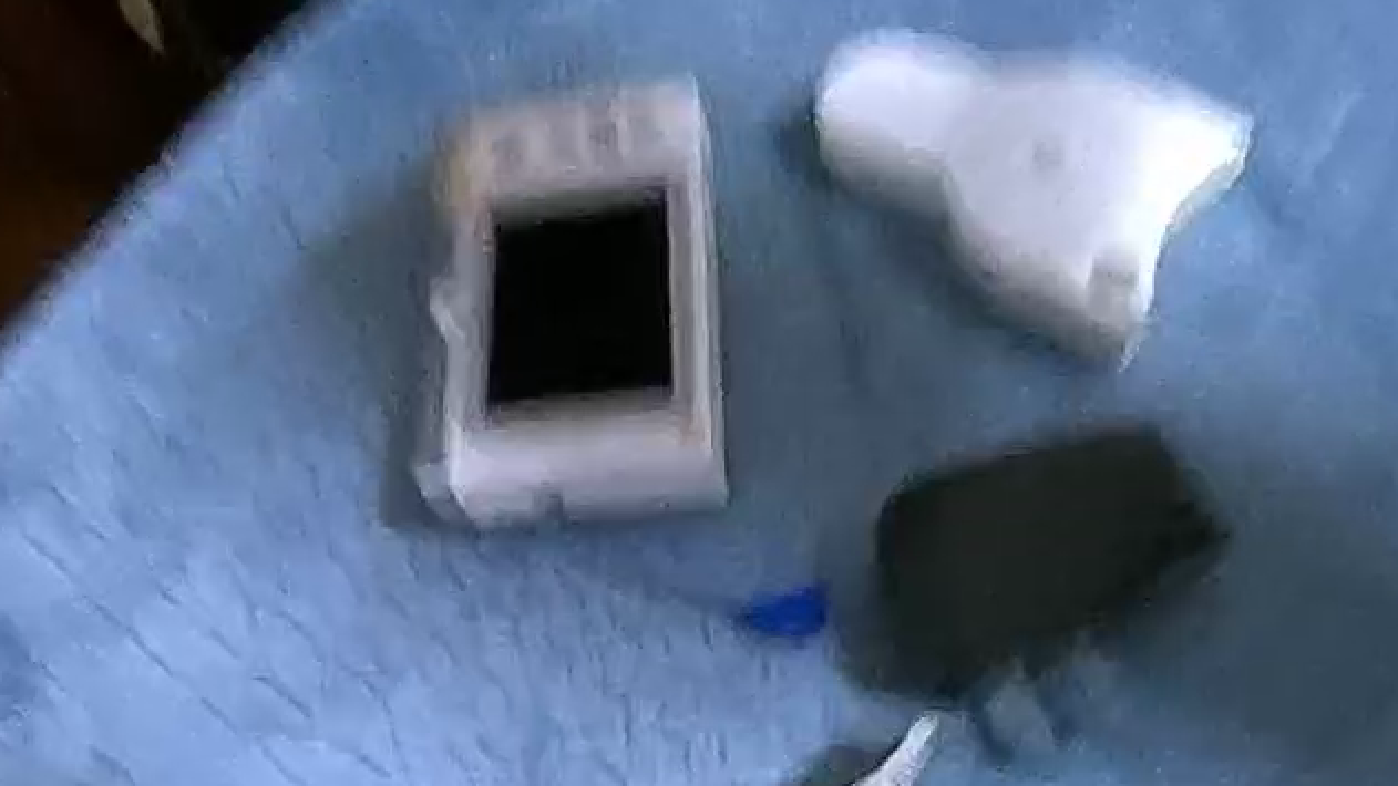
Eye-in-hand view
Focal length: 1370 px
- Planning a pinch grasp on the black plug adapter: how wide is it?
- 3.7 cm
